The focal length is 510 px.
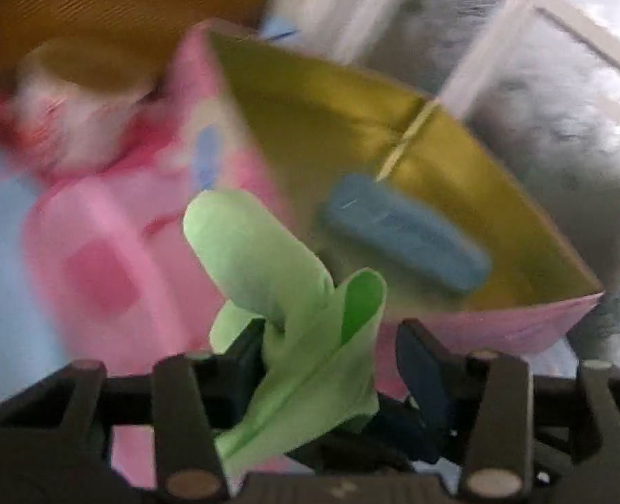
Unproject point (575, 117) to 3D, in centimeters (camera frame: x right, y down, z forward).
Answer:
(28.1, -14.0, 47.5)

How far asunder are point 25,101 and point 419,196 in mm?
381

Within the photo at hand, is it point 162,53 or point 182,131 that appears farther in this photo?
point 162,53

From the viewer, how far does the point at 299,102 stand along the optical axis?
0.488 metres

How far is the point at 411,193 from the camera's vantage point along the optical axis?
1.671ft

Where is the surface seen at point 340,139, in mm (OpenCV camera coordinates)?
(30, -112, 500)

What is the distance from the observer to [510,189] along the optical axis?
0.465 metres

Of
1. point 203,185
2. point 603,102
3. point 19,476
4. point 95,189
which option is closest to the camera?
point 19,476

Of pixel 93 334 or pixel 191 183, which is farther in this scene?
pixel 191 183

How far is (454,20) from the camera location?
1.898ft

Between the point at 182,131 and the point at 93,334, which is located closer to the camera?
the point at 93,334

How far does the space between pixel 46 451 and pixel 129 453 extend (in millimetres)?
138

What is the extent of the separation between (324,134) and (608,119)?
29.9cm

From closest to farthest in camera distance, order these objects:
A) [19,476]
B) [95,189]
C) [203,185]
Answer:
[19,476], [95,189], [203,185]

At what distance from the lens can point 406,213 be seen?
0.382 meters

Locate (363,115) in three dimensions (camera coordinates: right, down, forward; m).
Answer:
(0.057, -0.146, 0.532)

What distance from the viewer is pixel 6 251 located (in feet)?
0.743

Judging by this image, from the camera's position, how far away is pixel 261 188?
256 mm

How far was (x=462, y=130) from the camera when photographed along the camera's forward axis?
512 millimetres

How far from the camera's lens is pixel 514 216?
462 millimetres

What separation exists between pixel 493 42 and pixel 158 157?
0.387 metres

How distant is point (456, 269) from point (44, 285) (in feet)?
0.948

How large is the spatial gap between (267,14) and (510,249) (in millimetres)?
430
